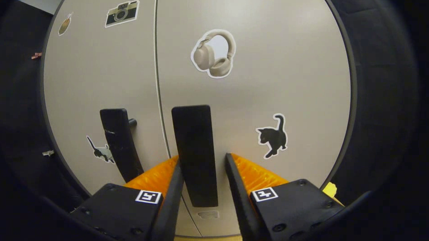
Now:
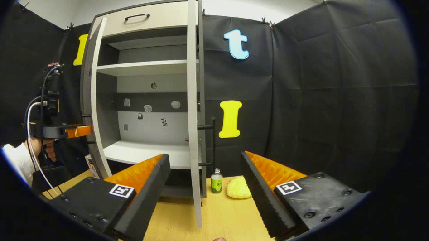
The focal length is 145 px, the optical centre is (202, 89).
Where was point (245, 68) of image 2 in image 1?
hidden
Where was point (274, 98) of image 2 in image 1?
hidden
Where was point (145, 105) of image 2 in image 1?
hidden
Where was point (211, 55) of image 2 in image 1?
hidden
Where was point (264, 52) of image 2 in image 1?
hidden
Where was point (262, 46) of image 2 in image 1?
hidden
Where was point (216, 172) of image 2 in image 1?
hidden
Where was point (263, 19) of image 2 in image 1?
out of view
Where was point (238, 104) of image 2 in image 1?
hidden
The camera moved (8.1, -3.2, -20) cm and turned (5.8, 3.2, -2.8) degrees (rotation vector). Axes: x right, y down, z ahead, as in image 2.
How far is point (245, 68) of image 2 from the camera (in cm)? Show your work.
Match in image 1: hidden, so can't triangulate
Depth by eye ≈ 91.5 cm
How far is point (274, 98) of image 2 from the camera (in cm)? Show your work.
Match in image 1: hidden, so can't triangulate
Depth by eye ≈ 91.3 cm
